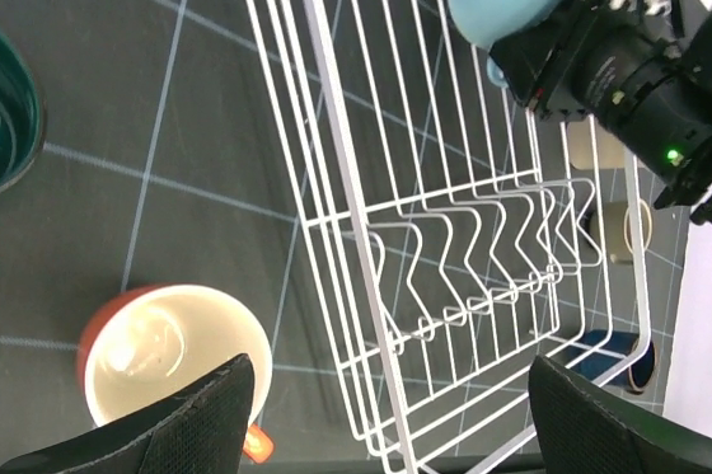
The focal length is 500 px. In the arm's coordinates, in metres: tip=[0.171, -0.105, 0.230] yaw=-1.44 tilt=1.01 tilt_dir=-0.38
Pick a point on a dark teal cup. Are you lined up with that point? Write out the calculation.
Dark teal cup: pixel (20, 117)
Going straight down, the gripper lands at: (224, 330)
Offset right in the image ≈ -0.081 m
Offset up in the image ≈ 0.104 m
Image right, in the arm's axes = (cos(yaw), sin(yaw)) = (cos(-1.44), sin(-1.44)) = (0.130, -0.991)
Image up, in the arm's axes = (-sin(yaw), cos(yaw)) = (0.991, 0.130)
Move = offset right × image right + offset up × image up = -0.081 × (0.130, -0.991) + 0.104 × (0.991, 0.130) = (0.093, 0.094) m
Goal = tip + move = (0.171, -0.105) + (0.093, 0.094) = (0.264, -0.011) m
Length of the move = √(0.093² + 0.094²) = 0.132 m
Lined up (within 0.02 m)? 0.132 ≥ 0.02, so no
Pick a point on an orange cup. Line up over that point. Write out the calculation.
Orange cup: pixel (155, 337)
Going straight down, the gripper lands at: (224, 330)
Offset right in the image ≈ -0.016 m
Offset up in the image ≈ -0.009 m
Image right, in the arm's axes = (cos(yaw), sin(yaw)) = (cos(-1.44), sin(-1.44)) = (0.130, -0.991)
Image up, in the arm's axes = (-sin(yaw), cos(yaw)) = (0.991, 0.130)
Move = offset right × image right + offset up × image up = -0.016 × (0.130, -0.991) + (-0.009) × (0.991, 0.130) = (-0.011, 0.015) m
Goal = tip + move = (0.171, -0.105) + (-0.011, 0.015) = (0.160, -0.090) m
Length of the move = √((-0.011)² + 0.015²) = 0.019 m
Already lined up (within 0.02 m)? 0.019 < 0.02, so yes
